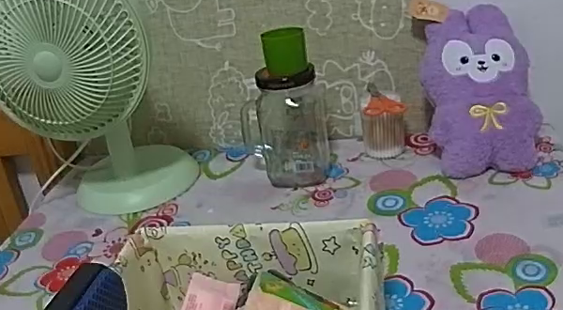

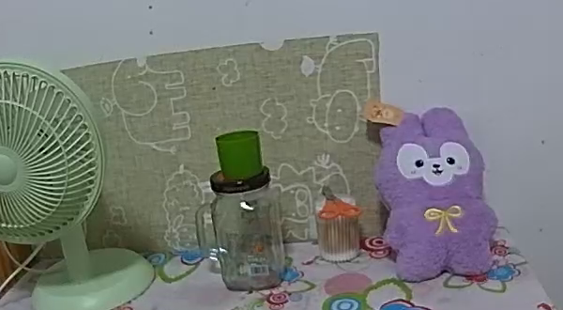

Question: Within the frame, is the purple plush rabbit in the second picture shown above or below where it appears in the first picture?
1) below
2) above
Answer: 1

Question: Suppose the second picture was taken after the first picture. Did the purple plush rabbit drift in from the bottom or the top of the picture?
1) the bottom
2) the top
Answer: 2

